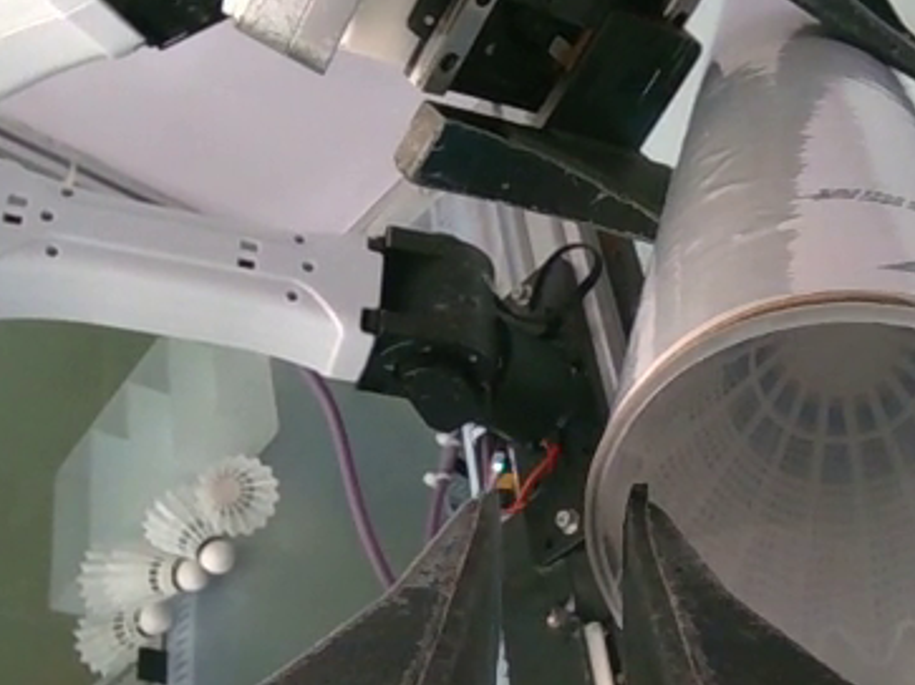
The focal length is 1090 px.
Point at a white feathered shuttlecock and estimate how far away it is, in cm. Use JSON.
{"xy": [225, 504], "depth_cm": 87.2}
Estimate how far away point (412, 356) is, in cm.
55.4
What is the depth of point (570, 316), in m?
0.669
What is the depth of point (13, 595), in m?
1.942
